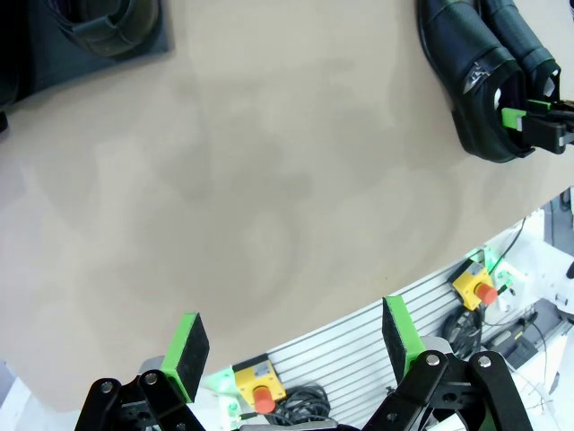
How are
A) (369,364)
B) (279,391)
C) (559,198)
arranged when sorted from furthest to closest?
(559,198) → (369,364) → (279,391)

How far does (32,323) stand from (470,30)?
0.68m

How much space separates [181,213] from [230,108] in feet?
0.41

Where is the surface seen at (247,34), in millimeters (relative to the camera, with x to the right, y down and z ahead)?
(-44, -196, 302)

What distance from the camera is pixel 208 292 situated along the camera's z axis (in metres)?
0.38

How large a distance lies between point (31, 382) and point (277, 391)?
1.451 feet

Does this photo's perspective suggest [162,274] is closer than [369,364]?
Yes

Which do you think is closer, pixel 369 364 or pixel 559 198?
pixel 369 364

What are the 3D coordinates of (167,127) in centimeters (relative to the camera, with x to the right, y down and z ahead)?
(-12.7, -9.8, 31.3)

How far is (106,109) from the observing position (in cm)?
29.1

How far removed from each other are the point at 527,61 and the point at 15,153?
64.6 cm

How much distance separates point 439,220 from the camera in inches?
16.81

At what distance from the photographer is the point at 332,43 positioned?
0.32m

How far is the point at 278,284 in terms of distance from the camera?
0.40 meters

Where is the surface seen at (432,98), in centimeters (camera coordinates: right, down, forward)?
(18.4, -15.8, 37.0)

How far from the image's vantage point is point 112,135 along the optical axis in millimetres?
300

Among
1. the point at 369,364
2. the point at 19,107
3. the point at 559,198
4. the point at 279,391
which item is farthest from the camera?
the point at 559,198

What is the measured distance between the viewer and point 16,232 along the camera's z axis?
0.974ft

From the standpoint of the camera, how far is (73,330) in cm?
35.0

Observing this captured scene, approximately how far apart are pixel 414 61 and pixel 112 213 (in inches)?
15.76

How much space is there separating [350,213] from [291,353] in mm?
350

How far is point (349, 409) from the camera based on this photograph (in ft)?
2.32

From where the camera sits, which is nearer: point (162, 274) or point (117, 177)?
point (117, 177)
